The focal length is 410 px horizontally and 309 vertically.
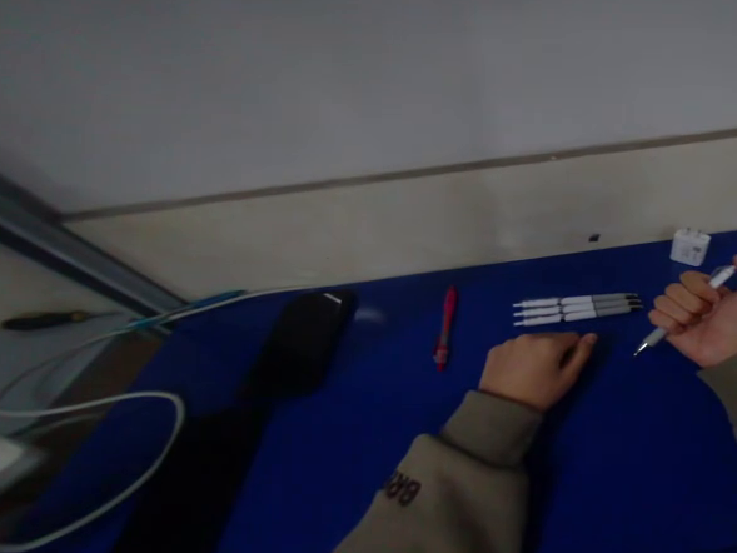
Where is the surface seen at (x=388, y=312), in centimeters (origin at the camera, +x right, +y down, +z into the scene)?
(2.5, 5.8, 54.3)

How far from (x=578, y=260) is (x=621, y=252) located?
2.66 inches

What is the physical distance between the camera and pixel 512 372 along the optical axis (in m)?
0.346

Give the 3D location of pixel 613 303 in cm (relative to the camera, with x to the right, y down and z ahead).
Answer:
(25.7, 4.8, 40.2)

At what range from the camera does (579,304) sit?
1.382 feet

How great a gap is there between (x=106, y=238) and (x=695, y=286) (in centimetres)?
64.4

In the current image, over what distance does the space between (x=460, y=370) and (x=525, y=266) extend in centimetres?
20.1

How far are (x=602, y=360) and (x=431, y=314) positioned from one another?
0.711 ft

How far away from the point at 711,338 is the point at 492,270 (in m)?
0.305

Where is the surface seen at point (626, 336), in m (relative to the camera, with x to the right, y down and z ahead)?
(0.244, 0.088, 0.363)

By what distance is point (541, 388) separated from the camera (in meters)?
0.331

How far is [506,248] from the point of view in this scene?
1.716ft

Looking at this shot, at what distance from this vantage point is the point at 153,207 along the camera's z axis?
56.1cm

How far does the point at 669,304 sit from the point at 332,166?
373mm

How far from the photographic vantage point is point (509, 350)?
36.3 cm

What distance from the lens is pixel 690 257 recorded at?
0.389 m

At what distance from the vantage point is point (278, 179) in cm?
48.3

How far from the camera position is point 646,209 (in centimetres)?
42.7
